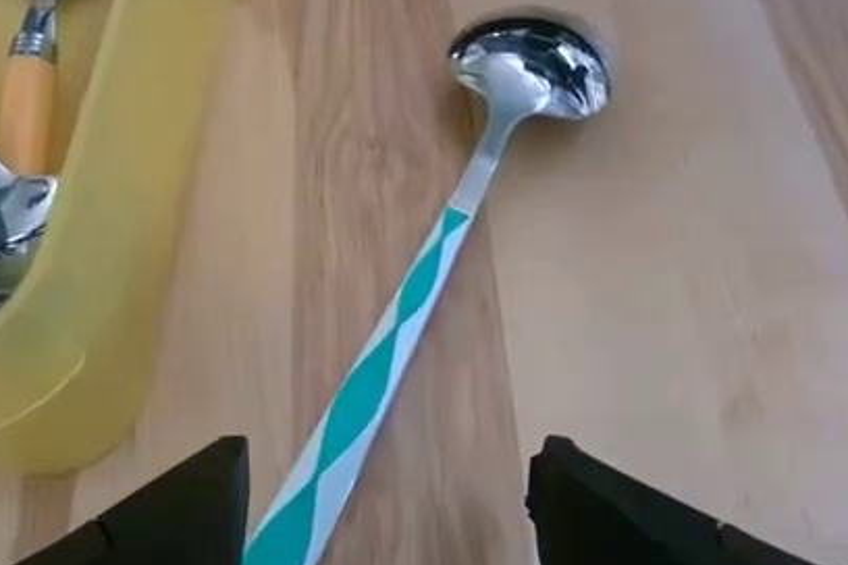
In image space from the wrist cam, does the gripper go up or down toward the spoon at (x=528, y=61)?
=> Up
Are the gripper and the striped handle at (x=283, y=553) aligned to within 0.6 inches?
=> Nope
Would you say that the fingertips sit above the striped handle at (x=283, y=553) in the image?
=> Yep
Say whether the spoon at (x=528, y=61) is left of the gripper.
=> Nope
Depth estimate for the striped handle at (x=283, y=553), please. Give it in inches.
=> ~4.7 inches
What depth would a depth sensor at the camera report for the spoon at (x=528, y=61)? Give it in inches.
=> ~6.6 inches
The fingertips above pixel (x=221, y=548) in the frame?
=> Yep
